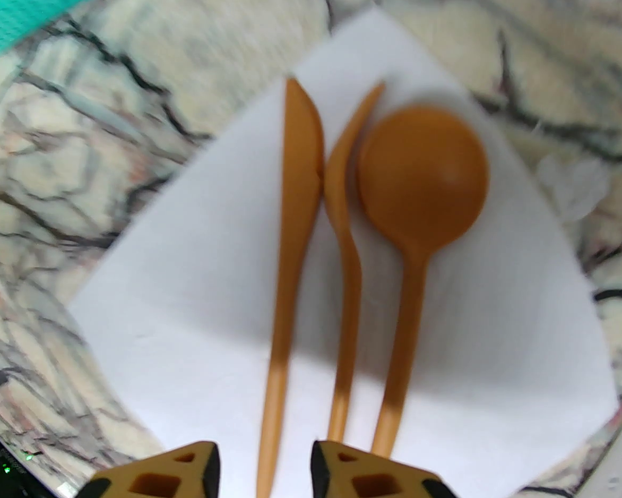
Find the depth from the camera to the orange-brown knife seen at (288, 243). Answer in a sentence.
The camera is 0.120 m from the orange-brown knife seen at (288, 243).
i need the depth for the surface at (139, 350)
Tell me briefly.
Roughly 0.143 m.
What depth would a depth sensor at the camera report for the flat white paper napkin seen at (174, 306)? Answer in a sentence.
It's about 0.135 m away.
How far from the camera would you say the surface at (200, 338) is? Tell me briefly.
Around 0.134 m.
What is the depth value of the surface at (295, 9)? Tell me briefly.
Depth: 0.112 m.
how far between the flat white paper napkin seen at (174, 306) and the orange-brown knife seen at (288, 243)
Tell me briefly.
Roughly 0.056 m in a straight line.
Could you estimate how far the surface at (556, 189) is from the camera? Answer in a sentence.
The camera is 0.099 m from the surface at (556, 189).
